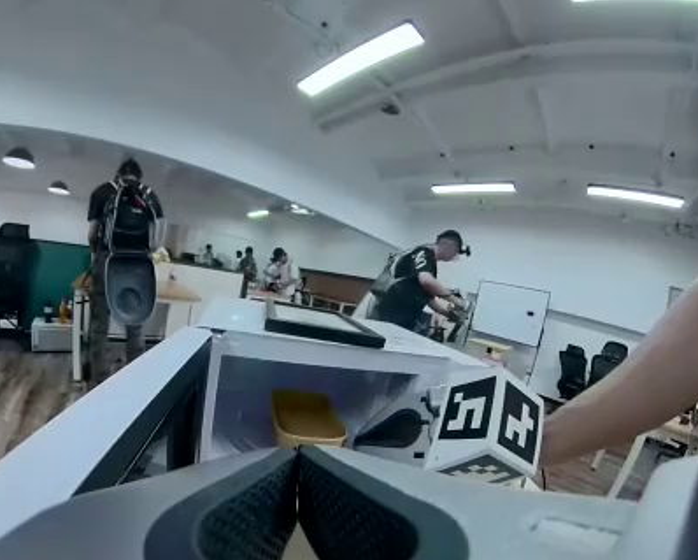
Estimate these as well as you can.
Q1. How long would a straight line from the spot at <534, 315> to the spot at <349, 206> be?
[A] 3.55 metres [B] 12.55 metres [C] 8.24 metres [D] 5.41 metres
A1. [A]

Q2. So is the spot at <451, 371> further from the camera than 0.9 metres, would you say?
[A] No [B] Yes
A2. [A]

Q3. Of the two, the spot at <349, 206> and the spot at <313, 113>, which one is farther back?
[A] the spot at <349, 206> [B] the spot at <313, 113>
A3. [A]

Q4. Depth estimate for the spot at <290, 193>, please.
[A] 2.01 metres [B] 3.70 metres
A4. [B]

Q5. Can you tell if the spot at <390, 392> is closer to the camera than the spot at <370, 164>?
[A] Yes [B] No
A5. [A]

